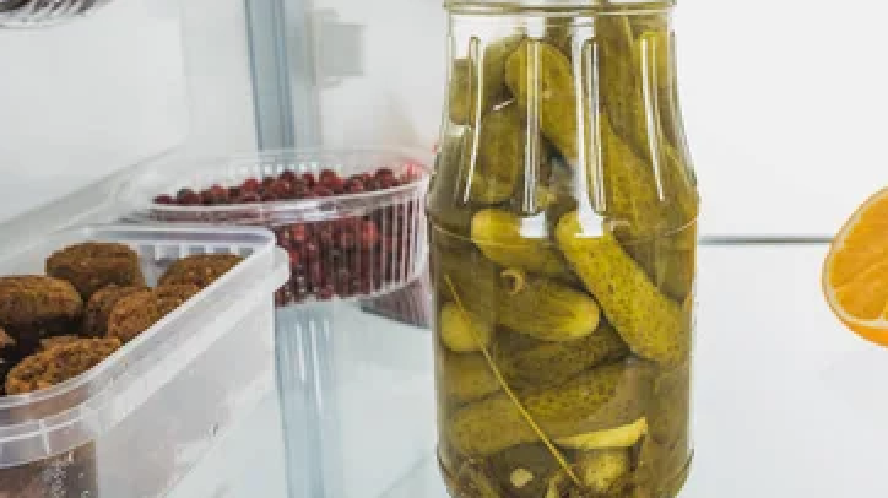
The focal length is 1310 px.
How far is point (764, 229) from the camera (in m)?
0.770
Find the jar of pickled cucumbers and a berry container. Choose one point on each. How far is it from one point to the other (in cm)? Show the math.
Jar of pickled cucumbers: at (562, 249), depth ≈ 41.6 cm
Berry container: at (310, 214), depth ≈ 62.8 cm
Difference across the image ≈ 12.5 cm
Depth difference = 62.8 - 41.6 = 21.2 cm
Distance = sqrt(difference across the image^2 + depth difference^2) = sqrt(12.5^2 + 21.2^2) = 24.6 cm
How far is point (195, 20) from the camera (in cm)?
66.8
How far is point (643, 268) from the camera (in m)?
0.426
